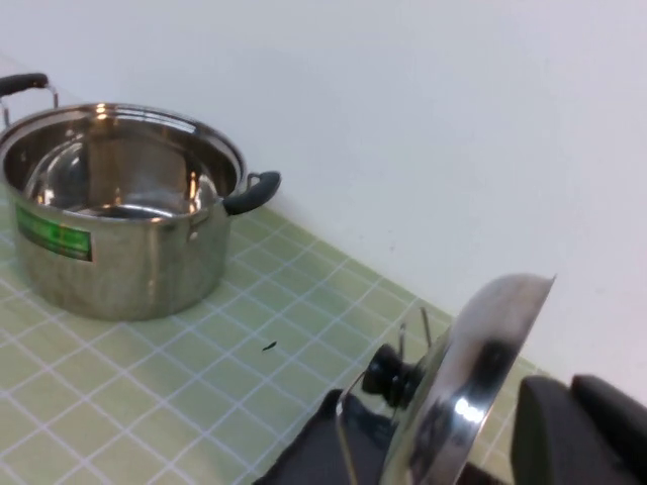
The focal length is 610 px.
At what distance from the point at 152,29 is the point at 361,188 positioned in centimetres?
34.4

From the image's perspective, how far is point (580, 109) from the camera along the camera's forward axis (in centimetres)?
52.4

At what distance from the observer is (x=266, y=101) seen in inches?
28.50

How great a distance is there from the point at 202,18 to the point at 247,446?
1.628ft

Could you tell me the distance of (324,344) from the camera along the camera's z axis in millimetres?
608

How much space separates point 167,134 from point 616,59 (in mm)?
456

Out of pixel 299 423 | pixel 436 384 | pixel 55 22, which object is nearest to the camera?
pixel 436 384

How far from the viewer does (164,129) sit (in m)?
0.692

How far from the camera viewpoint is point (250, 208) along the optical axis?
530 millimetres

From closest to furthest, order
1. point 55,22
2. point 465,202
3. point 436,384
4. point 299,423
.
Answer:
point 436,384
point 299,423
point 465,202
point 55,22

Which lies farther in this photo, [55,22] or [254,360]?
[55,22]

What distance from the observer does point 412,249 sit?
697 millimetres

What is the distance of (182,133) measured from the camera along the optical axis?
69.2cm

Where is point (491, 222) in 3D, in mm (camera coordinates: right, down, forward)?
(173, -33, 624)

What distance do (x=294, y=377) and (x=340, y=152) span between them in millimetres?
268

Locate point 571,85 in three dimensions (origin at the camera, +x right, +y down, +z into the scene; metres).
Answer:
(0.210, -0.143, 0.519)

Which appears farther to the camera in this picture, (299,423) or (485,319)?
(299,423)

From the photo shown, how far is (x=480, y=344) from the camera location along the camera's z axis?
0.318m

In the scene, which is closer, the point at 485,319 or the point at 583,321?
the point at 485,319

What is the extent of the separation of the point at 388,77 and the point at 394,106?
3.0cm

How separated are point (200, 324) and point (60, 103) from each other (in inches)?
19.21

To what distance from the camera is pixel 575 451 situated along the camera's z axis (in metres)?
0.088

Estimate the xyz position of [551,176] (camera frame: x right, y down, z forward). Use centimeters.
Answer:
(21.1, -7.3, 56.6)
